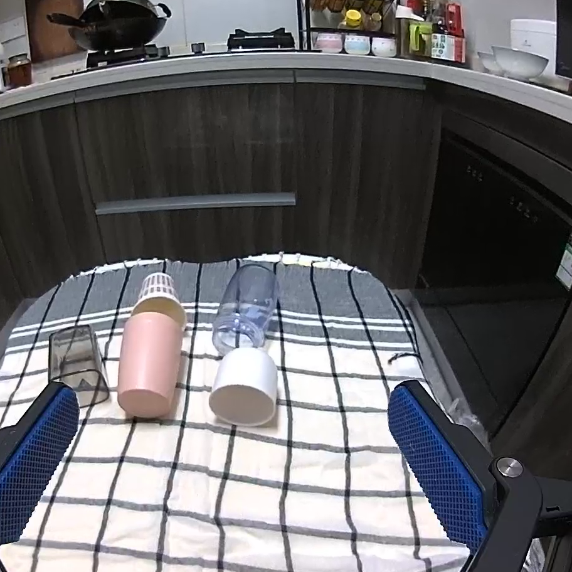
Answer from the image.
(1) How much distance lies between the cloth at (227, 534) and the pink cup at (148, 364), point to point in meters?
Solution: 0.193
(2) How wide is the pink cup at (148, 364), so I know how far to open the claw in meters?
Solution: 0.066
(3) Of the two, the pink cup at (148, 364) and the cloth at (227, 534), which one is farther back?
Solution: pink cup
